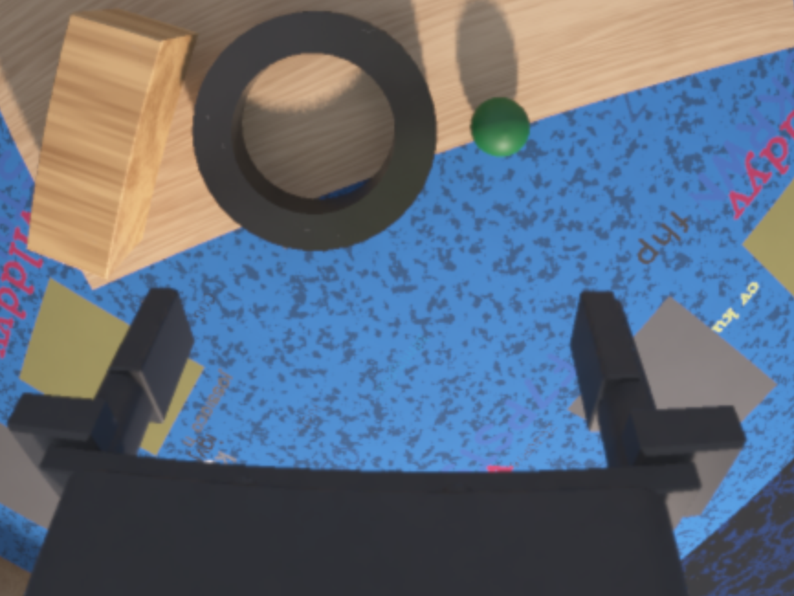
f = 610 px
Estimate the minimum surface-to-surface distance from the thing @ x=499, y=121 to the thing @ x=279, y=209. 1.6 cm.
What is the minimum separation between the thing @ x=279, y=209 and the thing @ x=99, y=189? 1.5 cm.
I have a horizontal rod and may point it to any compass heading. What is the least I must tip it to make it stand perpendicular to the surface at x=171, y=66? 0°.
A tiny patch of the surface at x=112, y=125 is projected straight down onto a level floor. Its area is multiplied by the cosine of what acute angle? 0°.
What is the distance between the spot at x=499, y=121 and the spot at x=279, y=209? 11.1 cm.
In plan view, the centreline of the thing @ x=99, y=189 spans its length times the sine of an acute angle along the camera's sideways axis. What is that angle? 25°.
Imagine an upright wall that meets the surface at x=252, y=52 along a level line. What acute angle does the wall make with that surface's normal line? 0°.
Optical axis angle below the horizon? 62°.
